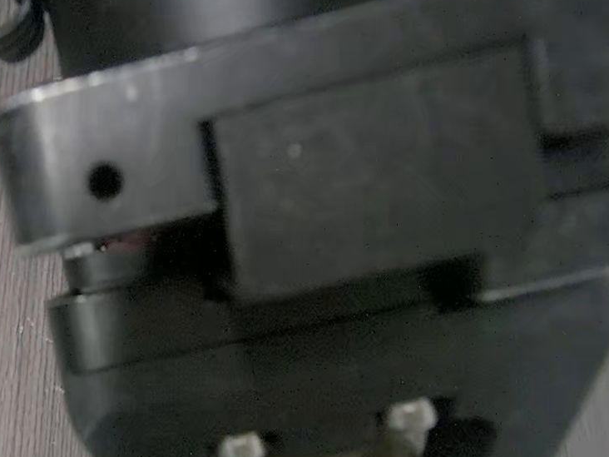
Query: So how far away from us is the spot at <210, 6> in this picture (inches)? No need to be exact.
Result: Around 3in.
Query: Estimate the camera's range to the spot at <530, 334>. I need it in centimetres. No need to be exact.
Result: Around 8cm.
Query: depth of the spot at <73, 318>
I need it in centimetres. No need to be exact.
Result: Around 6cm.
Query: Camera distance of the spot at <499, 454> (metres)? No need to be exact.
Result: Around 0.08m.
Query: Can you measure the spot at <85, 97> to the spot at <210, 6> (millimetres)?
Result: Around 29mm.
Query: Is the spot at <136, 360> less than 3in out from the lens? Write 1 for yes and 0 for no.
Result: 1
